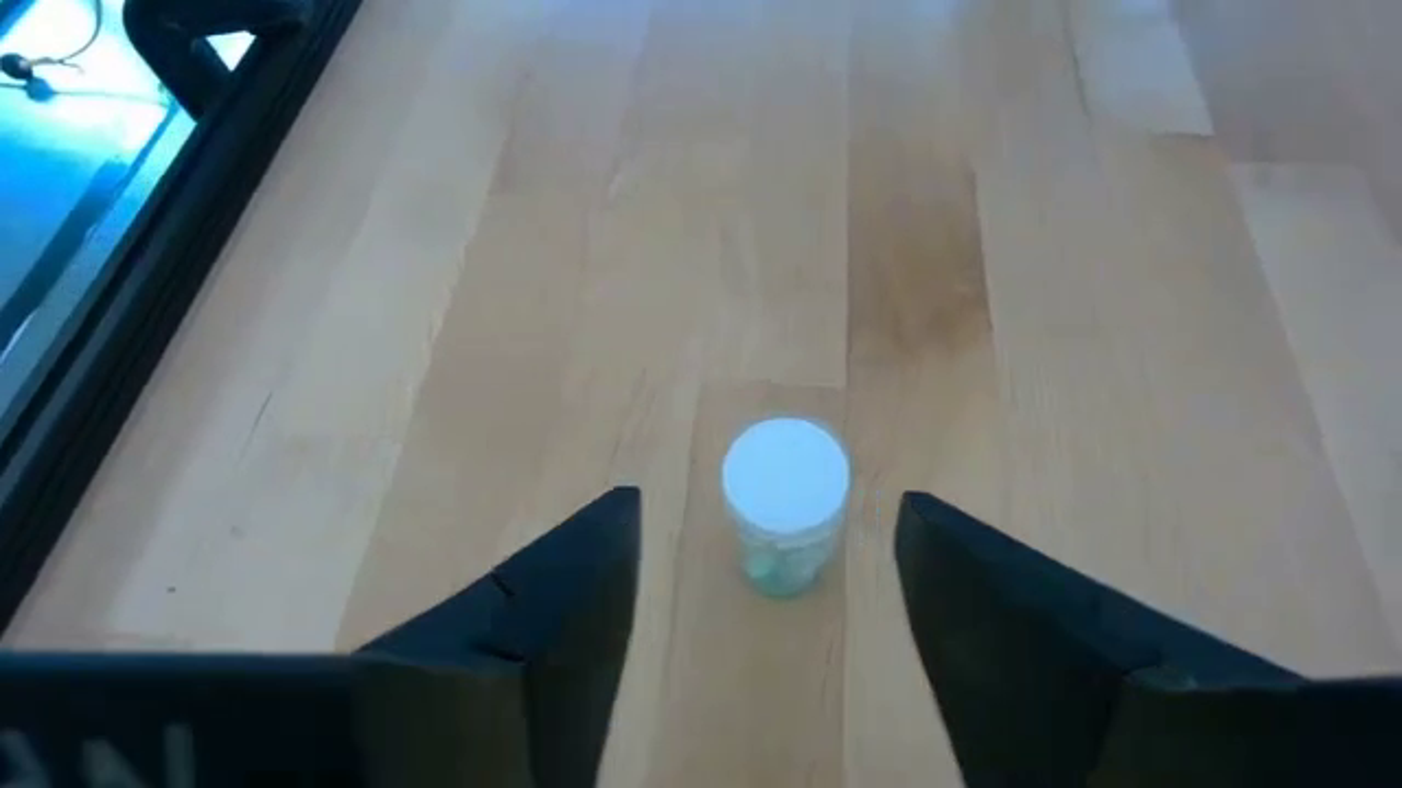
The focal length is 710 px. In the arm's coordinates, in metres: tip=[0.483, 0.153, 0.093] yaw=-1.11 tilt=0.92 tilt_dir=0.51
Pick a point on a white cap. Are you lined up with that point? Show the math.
White cap: pixel (785, 469)
Going straight down, the gripper lands at: (772, 662)
Offset right in the picture ≈ 0.004 m
Offset up in the picture ≈ 0.025 m
Picture right, in the arm's axes = (cos(yaw), sin(yaw)) = (cos(-1.11), sin(-1.11)) = (0.445, -0.896)
Picture up, in the arm's axes = (-sin(yaw), cos(yaw)) = (0.896, 0.445)
Move = offset right * picture right + offset up * picture up = 0.004 * (0.445, -0.896) + 0.025 * (0.896, 0.445) = (0.024, 0.008) m
New position = tip + move = (0.483, 0.153) + (0.024, 0.008) = (0.507, 0.161) m
Length of the move = sqrt(0.024^2 + 0.008^2) = 0.025 m
Lined up (within 0.02 m)? 0.025 >= 0.02, so no
